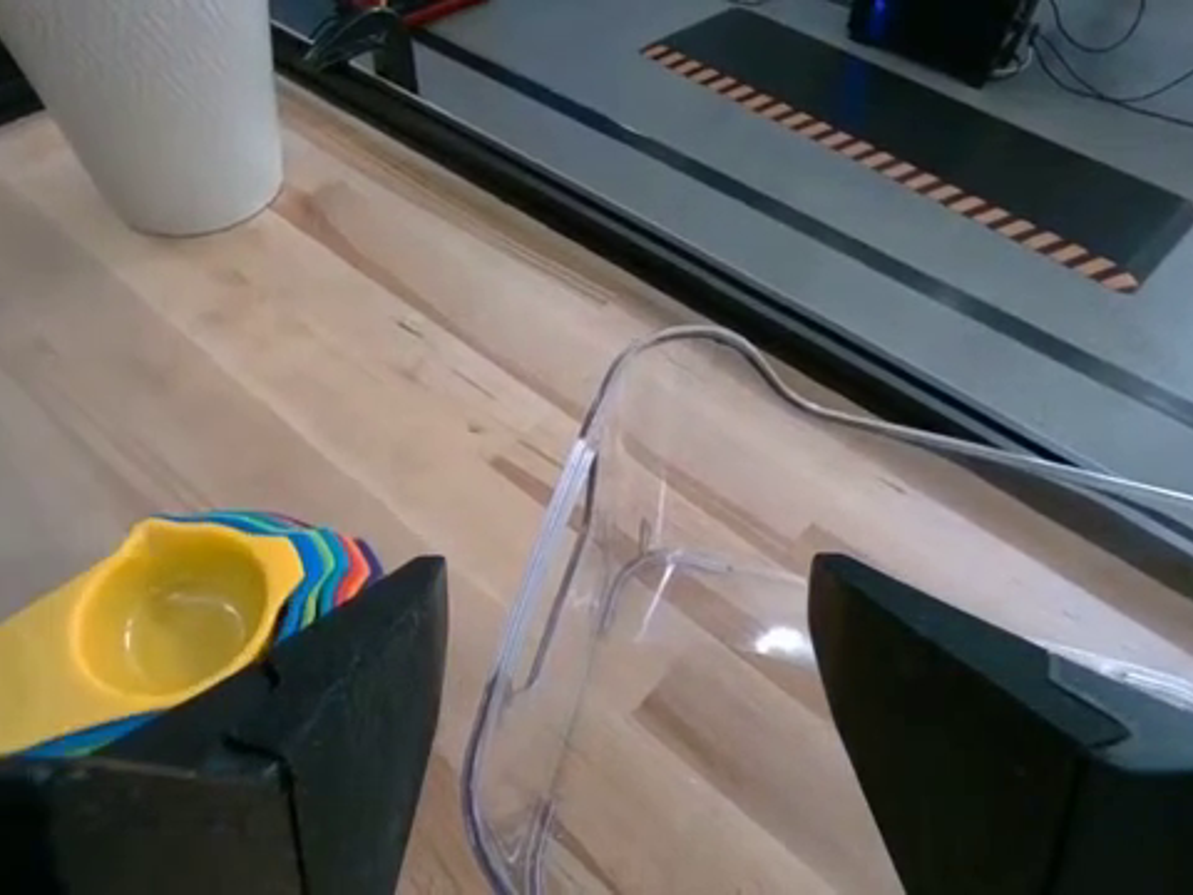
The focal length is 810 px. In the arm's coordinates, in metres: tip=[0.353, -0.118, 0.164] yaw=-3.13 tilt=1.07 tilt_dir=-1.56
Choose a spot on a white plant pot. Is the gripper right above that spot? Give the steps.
White plant pot: pixel (145, 70)
Where the gripper would land: (593, 890)
Offset right in the picture ≈ -0.196 m
Offset up in the picture ≈ 0.298 m
Picture right, in the arm's axes = (cos(yaw), sin(yaw)) = (cos(-3.13), sin(-3.13)) = (-1.000, -0.012)
Picture up, in the arm's axes = (-sin(yaw), cos(yaw)) = (0.012, -1.000)
Move = offset right × picture right + offset up × picture up = -0.196 × (-1.000, -0.012) + 0.298 × (0.012, -1.000) = (0.200, -0.296) m
Target = tip + move = (0.353, -0.118) + (0.200, -0.296) = (0.553, -0.414) m
Length of the move = √(0.200² + (-0.296)²) = 0.357 m
Lined up (within 0.02 m)? 0.357 ≥ 0.02, so no
